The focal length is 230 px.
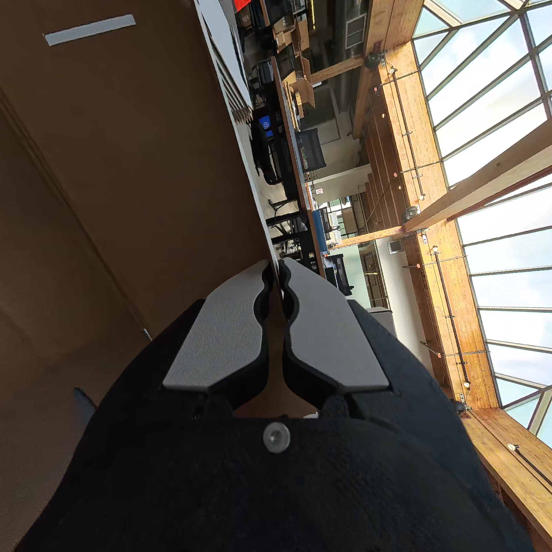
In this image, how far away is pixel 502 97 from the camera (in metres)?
4.668

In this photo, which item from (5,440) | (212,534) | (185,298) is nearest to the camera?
(212,534)

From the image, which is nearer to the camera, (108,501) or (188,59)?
(108,501)

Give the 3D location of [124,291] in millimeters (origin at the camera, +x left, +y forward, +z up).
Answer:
(97, 149, -10)

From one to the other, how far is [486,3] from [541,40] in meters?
1.415

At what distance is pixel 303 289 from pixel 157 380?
0.206 ft

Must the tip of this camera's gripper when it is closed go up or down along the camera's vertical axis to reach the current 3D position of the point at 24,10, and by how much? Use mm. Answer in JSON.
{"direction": "up", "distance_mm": 108}

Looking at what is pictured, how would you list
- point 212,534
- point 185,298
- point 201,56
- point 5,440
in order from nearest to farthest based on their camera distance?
point 212,534 → point 5,440 → point 201,56 → point 185,298

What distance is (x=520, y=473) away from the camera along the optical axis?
385.0cm

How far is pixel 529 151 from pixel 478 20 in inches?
192.60

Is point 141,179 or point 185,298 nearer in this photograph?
point 141,179

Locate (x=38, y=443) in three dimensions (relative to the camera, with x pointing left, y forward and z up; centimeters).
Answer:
(9.9, 9.7, -7.0)

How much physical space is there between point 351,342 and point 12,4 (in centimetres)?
19.7

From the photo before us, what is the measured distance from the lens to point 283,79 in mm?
3745

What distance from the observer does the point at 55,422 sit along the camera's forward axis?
0.338 ft

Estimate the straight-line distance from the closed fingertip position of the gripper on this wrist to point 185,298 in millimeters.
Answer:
64

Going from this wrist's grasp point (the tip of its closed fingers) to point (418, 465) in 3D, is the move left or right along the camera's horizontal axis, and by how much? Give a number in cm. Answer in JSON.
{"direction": "right", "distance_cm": 2.8}

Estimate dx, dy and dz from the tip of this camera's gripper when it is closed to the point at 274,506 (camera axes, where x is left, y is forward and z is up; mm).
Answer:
(1, -104, -48)

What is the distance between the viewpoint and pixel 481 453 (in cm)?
430.4

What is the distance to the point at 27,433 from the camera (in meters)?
0.094

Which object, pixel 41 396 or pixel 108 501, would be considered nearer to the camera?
pixel 108 501

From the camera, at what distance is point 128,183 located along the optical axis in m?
0.128

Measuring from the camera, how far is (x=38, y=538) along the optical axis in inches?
1.58

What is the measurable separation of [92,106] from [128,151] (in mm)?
24

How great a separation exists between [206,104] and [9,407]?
15.6 cm

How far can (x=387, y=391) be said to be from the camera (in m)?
0.063

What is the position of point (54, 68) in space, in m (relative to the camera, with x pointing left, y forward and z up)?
(0.105, 0.110, 0.098)
